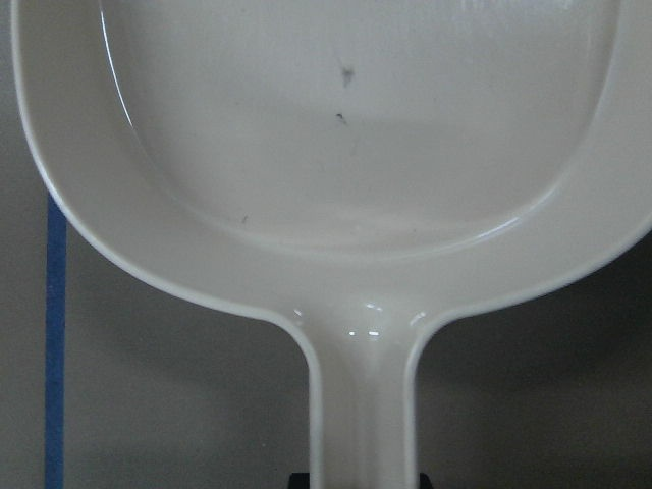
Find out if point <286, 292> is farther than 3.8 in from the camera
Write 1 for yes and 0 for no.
1

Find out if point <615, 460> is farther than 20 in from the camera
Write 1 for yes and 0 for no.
0

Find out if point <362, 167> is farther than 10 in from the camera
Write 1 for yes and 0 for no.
0

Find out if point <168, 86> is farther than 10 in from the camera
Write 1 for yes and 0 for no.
0

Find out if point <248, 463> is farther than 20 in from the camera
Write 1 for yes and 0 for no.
0

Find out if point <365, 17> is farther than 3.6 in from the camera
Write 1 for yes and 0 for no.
1

